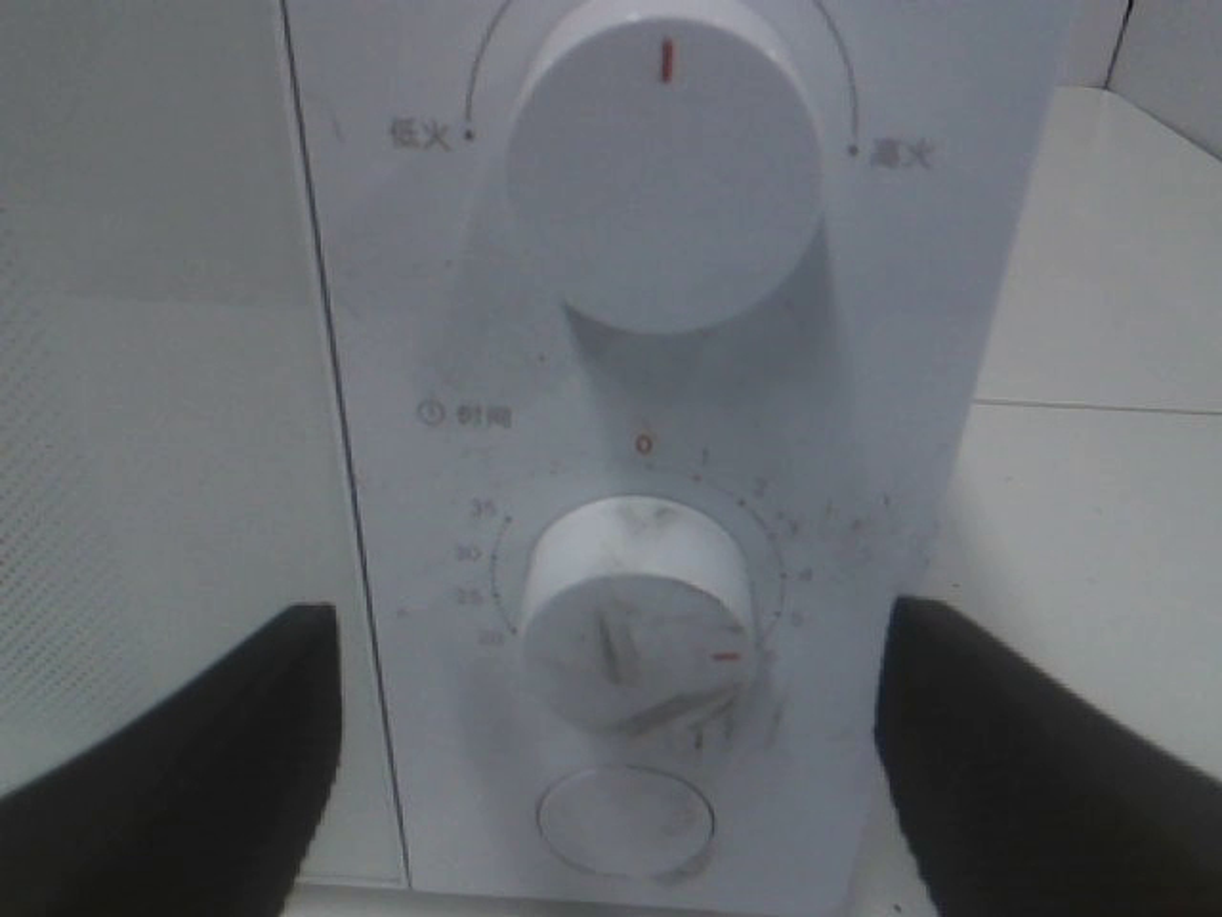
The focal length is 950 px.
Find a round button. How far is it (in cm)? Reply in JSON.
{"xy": [638, 822], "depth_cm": 19.2}
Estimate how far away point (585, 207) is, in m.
0.109
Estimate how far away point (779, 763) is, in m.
0.181
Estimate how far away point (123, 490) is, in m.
0.157
